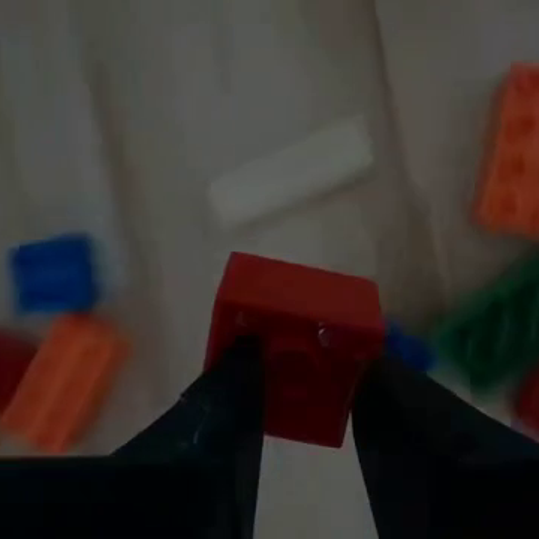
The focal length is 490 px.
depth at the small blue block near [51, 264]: 22.1 centimeters
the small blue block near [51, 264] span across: 3.6 centimeters
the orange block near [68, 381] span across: 3.6 centimeters
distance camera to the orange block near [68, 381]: 22.2 centimeters
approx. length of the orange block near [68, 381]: 6.5 centimeters
